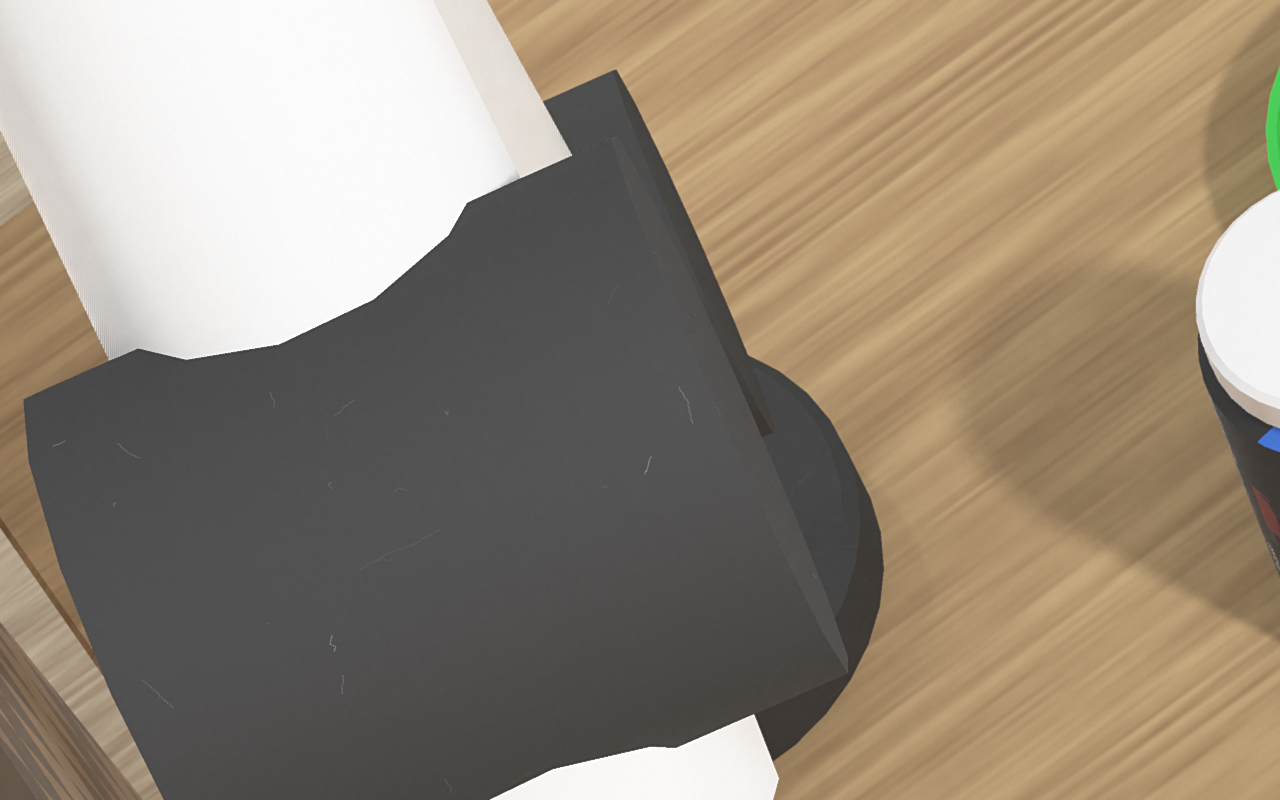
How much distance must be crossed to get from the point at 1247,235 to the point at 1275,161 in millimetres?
141

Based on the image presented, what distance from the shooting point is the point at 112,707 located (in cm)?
257.2

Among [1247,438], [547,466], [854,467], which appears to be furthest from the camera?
[854,467]

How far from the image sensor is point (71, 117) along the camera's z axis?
0.963 m

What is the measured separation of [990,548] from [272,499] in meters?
0.628

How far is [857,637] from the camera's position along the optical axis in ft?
4.979

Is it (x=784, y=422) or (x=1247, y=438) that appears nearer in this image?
(x=1247, y=438)

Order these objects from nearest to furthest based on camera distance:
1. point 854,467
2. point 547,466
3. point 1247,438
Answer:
point 547,466
point 1247,438
point 854,467

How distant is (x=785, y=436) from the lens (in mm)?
1532

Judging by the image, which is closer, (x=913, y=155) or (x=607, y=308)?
(x=607, y=308)

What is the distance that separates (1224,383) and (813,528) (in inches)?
6.93

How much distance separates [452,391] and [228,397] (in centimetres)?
4.2

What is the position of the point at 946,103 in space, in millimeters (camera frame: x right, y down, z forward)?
(92, -89, 1619)

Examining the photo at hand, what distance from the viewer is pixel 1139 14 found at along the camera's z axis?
161.5cm

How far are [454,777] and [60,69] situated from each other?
145 mm

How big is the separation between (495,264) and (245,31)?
0.063 meters

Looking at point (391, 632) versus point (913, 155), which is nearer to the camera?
point (391, 632)

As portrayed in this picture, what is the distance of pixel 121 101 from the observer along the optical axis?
0.958 meters

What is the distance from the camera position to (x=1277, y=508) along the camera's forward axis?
1408mm

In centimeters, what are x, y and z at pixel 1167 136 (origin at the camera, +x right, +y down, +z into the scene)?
(15.5, -7.8, 159.0)

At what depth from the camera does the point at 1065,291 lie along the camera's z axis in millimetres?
1572

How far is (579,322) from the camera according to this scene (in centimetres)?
92.7

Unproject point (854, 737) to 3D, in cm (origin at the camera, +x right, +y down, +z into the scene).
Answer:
(6.0, 9.5, 151.6)
